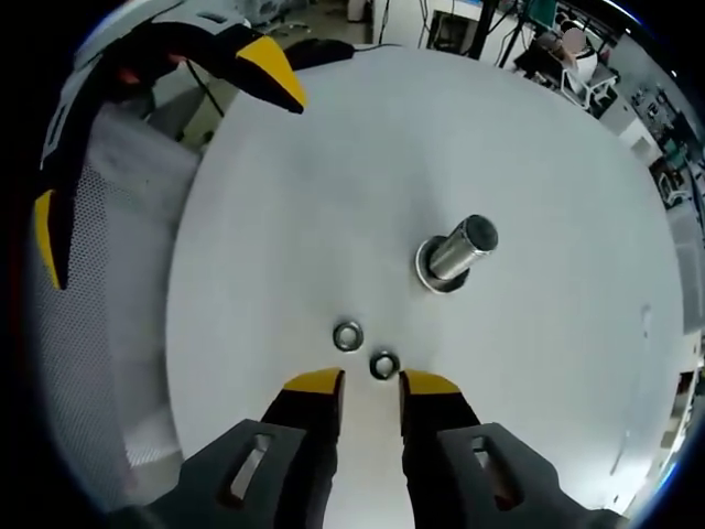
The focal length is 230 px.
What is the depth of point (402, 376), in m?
0.098
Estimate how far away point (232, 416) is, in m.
0.126
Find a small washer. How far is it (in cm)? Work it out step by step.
Pixel: (348, 336)
Edges: (348, 321), (348, 352)
Span in pixels = 352 − 321 = 31 px
True span ≈ 2.0 cm
Distance from the camera = focal length × true span ÷ span in pixels = 230 × 2.0 ÷ 31 = 14.8 cm
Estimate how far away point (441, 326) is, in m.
0.143
